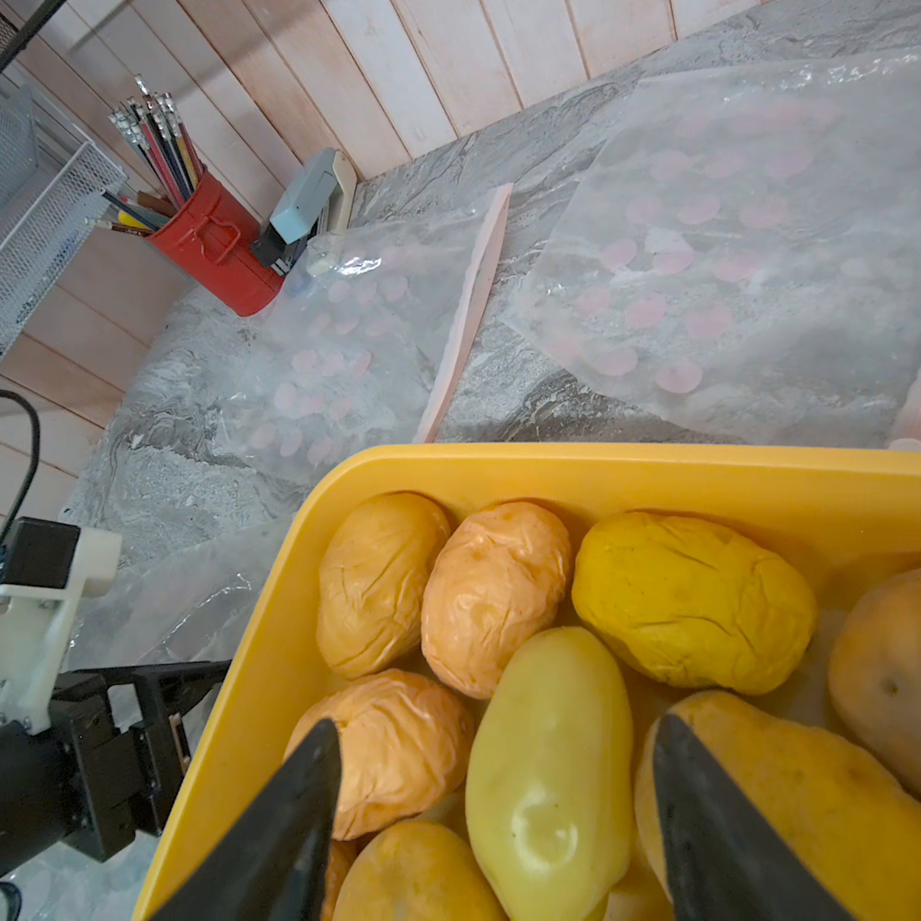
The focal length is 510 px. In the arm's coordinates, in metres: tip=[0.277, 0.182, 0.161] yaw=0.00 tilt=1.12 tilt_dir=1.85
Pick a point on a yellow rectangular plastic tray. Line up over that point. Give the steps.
Yellow rectangular plastic tray: pixel (855, 513)
Going straight down, the gripper lands at: (684, 787)
Gap right in the picture ~ 0.080 m
Gap up in the picture ~ 0.071 m
Picture right, in the arm's axes = (cos(yaw), sin(yaw)) = (cos(0.00), sin(0.00)) = (1.000, 0.000)
Picture up, in the arm's axes = (-sin(yaw), cos(yaw)) = (0.000, 1.000)
Move = gap right * picture right + gap up * picture up = 0.080 * (1.000, 0.000) + 0.071 * (0.000, 1.000) = (0.080, 0.071) m
Goal = tip + move = (0.277, 0.182) + (0.080, 0.071) = (0.357, 0.253) m
Length of the move = sqrt(0.080**2 + 0.071**2) = 0.107 m
Already lined up (within 0.02 m)? 0.107 >= 0.02, so no
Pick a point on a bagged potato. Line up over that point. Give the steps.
Bagged potato: pixel (701, 609)
Going straight down, the gripper lands at: (684, 787)
Gap right in the picture ~ 0.026 m
Gap up in the picture ~ 0.048 m
Picture right, in the arm's axes = (cos(yaw), sin(yaw)) = (cos(0.00), sin(0.00)) = (1.000, 0.000)
Picture up, in the arm's axes = (-sin(yaw), cos(yaw)) = (0.000, 1.000)
Move = gap right * picture right + gap up * picture up = 0.026 * (1.000, 0.000) + 0.048 * (0.000, 1.000) = (0.026, 0.048) m
Goal = tip + move = (0.277, 0.182) + (0.026, 0.048) = (0.303, 0.230) m
Length of the move = sqrt(0.026**2 + 0.048**2) = 0.055 m
Already lined up (within 0.02 m)? 0.055 >= 0.02, so no
